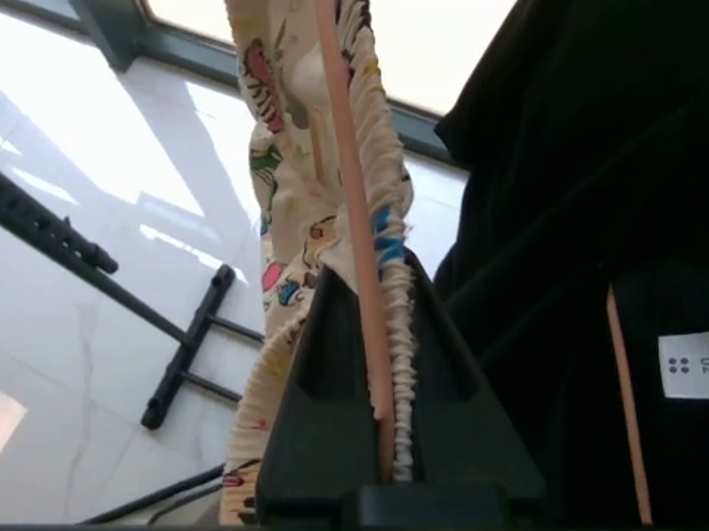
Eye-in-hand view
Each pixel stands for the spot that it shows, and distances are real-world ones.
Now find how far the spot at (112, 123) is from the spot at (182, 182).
Measured in 3D, the distance from the spot at (182, 182) to the spot at (112, 123) is 0.235 metres.
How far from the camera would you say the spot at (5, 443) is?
The spot at (5, 443) is at a depth of 0.905 metres.
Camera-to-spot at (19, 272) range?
From the viewpoint of this photo, the spot at (19, 272) is 0.988 metres away.
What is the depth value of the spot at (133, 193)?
The spot at (133, 193) has a depth from the camera of 1.032 metres.
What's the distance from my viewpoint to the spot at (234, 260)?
The distance from the camera to the spot at (234, 260) is 0.991 metres.
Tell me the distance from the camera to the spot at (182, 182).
Along the camera's viewing axis, the spot at (182, 182) is 1.037 metres out.
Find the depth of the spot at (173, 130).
Looking through the camera, the spot at (173, 130) is about 1.069 metres away.
